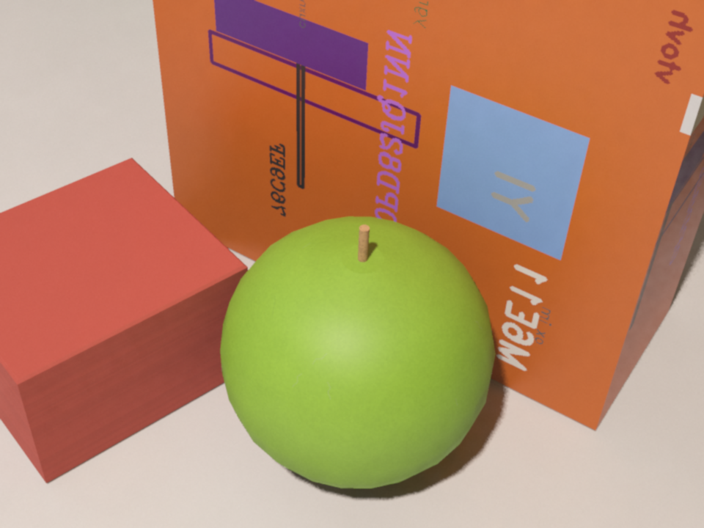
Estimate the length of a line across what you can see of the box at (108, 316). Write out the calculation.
True size ≈ 7.5 cm
Edges: (40, 196), (165, 415)
Size in pixels = √((165 − 40)² + (415 − 196)²) = 252 px
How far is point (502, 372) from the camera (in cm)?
31.1
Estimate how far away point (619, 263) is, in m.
0.262
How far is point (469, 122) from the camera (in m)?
0.263
